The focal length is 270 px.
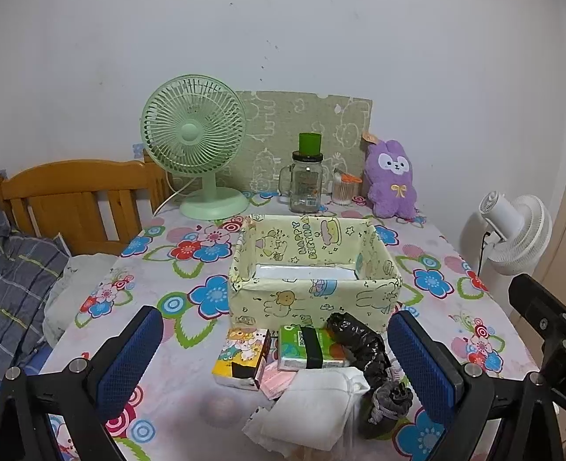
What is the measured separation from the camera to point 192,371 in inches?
10.69

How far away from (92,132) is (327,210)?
74.9 centimetres

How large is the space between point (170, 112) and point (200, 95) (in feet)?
0.224

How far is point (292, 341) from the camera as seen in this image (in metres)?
0.281

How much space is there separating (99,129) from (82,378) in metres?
0.856

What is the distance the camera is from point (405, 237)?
564mm

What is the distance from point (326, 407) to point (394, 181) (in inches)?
22.38

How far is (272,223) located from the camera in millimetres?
406

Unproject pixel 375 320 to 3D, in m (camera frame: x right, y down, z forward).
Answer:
(0.114, 0.111, 0.308)

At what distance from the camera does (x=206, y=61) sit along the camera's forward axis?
1.946 ft

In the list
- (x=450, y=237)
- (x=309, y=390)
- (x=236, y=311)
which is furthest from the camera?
(x=450, y=237)

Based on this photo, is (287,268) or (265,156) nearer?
(287,268)

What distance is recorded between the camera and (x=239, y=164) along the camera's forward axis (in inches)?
28.92

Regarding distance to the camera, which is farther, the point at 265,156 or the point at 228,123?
the point at 265,156

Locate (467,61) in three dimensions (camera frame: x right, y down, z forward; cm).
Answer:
(57.7, -52.0, 56.9)

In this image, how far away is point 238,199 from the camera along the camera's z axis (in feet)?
2.162

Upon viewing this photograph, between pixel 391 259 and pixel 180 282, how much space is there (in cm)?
31.8

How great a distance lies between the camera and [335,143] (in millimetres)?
712

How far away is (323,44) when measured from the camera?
579mm

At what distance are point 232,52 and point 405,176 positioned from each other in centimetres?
55.3

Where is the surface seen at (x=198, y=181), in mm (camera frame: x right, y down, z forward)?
(-243, -141, 749)

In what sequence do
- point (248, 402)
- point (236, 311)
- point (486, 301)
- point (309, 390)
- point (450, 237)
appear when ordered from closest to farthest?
point (309, 390), point (248, 402), point (236, 311), point (486, 301), point (450, 237)

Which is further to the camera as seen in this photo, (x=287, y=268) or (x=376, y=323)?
(x=287, y=268)
